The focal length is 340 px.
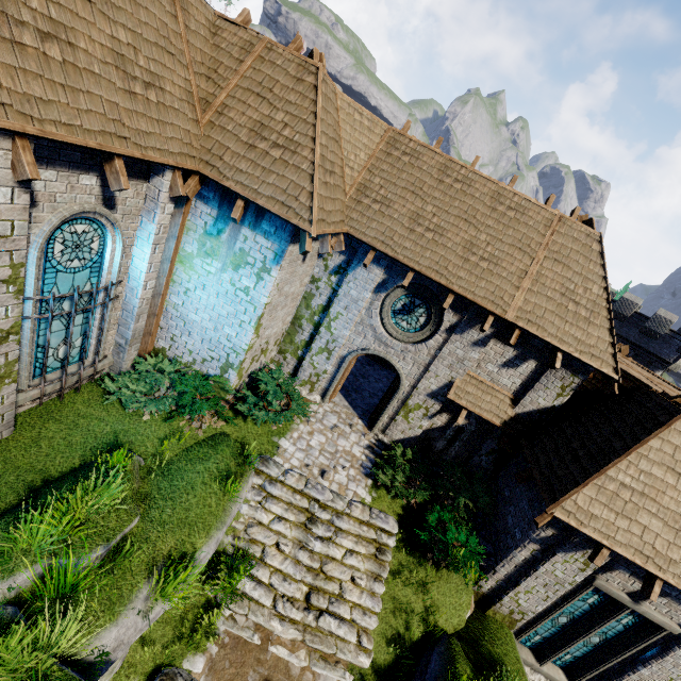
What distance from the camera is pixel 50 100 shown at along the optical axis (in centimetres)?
476

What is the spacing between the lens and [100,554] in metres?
5.88

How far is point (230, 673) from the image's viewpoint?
7.16m

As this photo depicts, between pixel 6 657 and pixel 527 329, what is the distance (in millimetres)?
11777

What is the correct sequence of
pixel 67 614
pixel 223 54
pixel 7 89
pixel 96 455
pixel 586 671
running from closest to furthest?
pixel 7 89 → pixel 67 614 → pixel 96 455 → pixel 223 54 → pixel 586 671

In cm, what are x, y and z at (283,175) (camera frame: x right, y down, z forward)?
(-128, -373, 767)

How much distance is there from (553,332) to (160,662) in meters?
12.2

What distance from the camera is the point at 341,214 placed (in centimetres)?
974

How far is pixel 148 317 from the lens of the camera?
9.66 meters

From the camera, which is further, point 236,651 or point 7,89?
point 236,651

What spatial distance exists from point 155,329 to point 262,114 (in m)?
6.38

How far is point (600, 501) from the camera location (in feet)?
26.6

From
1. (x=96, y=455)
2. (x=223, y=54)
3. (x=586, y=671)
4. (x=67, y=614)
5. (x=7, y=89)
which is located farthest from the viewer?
(x=586, y=671)

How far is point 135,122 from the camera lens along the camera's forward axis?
6098 millimetres

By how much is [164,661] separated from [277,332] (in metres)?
8.23

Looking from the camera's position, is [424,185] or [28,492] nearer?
[28,492]

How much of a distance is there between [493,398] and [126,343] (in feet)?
35.6

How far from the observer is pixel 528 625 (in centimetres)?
991

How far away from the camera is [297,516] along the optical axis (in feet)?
30.2

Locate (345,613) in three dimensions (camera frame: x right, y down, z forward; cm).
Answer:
(12, 677, 845)

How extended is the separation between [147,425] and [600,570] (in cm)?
1219

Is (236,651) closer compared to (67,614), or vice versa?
(67,614)

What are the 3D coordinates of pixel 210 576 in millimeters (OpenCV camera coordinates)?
(-3080, 5570, 8047)
